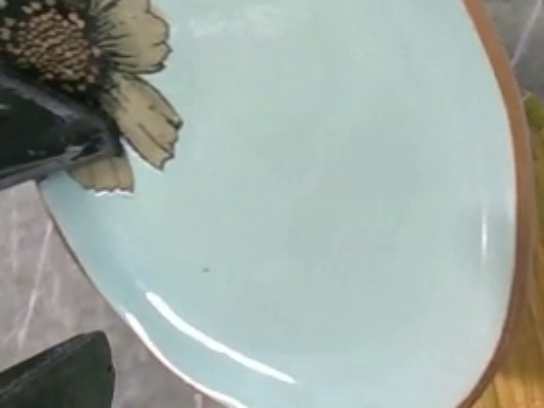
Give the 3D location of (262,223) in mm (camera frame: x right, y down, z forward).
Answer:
(-2, 6, 247)

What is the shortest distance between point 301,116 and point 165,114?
5.9 centimetres

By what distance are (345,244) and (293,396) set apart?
0.060 metres

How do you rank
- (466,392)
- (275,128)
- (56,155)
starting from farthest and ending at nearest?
(56,155) > (275,128) > (466,392)

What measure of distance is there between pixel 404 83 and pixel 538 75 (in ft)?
0.487

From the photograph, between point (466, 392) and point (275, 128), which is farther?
point (275, 128)

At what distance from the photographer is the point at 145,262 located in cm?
29.0

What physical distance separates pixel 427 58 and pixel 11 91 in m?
0.158

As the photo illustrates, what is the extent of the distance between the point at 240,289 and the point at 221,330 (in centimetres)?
1.9

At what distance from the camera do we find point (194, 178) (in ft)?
0.866

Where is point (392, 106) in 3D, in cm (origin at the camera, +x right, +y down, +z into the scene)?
(2.9, -2.3, 19.1)

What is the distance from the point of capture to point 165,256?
285 mm

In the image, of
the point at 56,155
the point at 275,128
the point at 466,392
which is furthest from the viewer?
the point at 56,155

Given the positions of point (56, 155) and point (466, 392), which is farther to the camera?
point (56, 155)

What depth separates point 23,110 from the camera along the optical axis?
11.07 inches

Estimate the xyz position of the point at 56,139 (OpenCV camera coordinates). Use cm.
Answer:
(-7.1, -2.1, 28.2)

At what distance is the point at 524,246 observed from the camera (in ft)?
0.562

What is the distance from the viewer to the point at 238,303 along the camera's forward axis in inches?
10.52

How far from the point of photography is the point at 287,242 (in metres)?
0.242

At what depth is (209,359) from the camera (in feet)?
0.913

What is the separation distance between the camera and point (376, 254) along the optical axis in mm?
215

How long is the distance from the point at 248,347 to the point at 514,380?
3.79 inches
